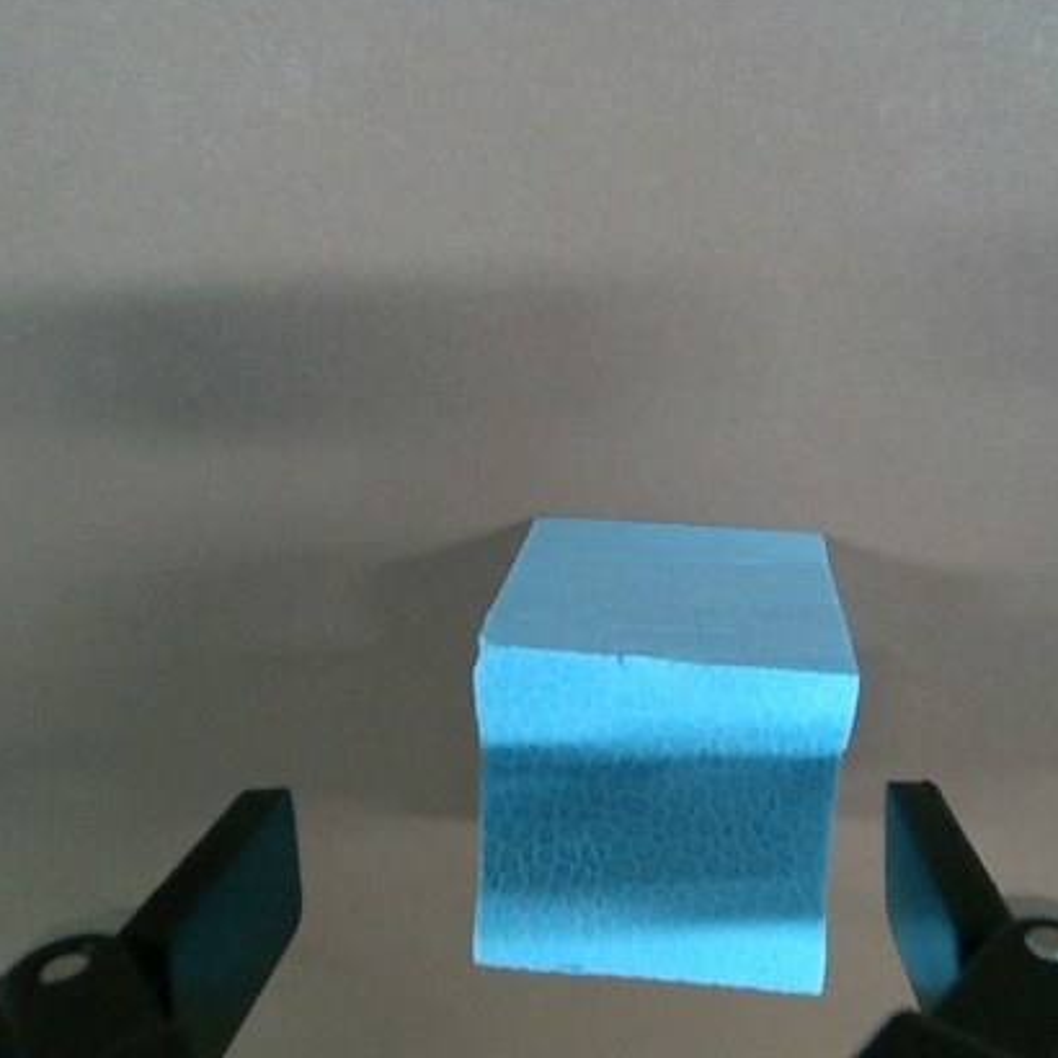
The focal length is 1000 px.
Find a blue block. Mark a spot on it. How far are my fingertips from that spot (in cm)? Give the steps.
Where the fingertips would meet: at (593, 806), depth ≈ 16.4 cm
Blue block: at (667, 672), depth ≈ 14.3 cm
Ahead = object depth - fingertip depth = 14.3 - 16.4 = -2.1 cm
Right of the fingertips ≈ 1.2 cm
Down from the fingertips ≈ -2.7 cm
Distance = √(ahead² + right² + down²) = √((-2.1)² + 1.2² + (-2.7)²) = 3.6 cm
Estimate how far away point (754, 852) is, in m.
0.148
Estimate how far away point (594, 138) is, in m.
0.187
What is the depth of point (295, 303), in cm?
19.7
